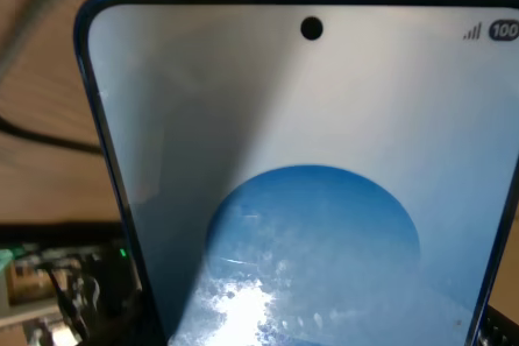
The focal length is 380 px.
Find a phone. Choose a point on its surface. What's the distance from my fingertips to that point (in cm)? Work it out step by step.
Where the fingertips would meet: pixel (312, 324), depth ≈ 9.5 cm
Phone: pixel (319, 115), depth ≈ 6.4 cm
Forward = object depth - fingertip depth = 6.4 - 9.5 = -3.1 cm
Right of the fingertips ≈ 0.2 cm
Down from the fingertips ≈ -4.6 cm
Total distance = sqrt(forward^2 + right^2 + down^2) = sqrt((-3.1)^2 + 0.2^2 + (-4.6)^2) = 5.6 cm
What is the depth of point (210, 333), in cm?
8.7
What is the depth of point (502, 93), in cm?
6.1
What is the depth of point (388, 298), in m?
0.081
